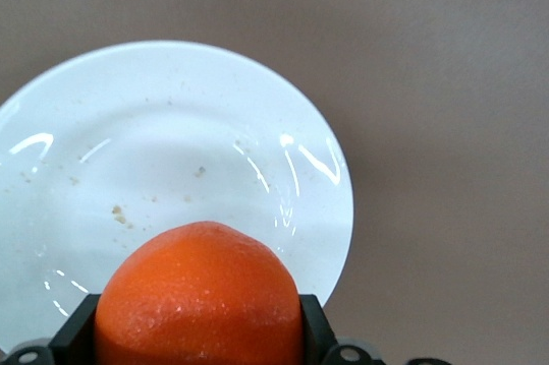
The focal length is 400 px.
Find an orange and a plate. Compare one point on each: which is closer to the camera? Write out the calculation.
Orange: at (200, 313), depth ≈ 11.3 cm
Plate: at (153, 167), depth ≈ 24.2 cm
Depths: 11.3 < 24.2
Answer: orange
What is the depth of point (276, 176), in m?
0.250
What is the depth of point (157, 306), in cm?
11.5
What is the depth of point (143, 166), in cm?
24.1
